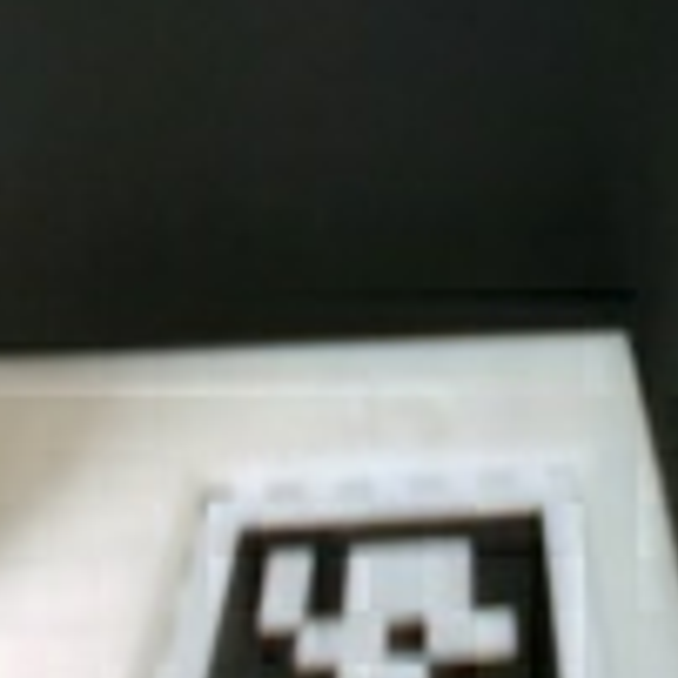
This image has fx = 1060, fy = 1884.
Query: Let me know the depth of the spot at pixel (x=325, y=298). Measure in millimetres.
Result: 97 mm
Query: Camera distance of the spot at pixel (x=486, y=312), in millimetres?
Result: 95 mm
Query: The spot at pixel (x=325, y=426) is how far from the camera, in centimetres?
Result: 7.7 cm
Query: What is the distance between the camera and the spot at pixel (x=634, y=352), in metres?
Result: 0.094 m
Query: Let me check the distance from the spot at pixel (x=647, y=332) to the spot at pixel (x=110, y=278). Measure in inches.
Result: 1.9 in
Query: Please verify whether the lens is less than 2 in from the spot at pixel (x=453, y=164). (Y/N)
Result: N
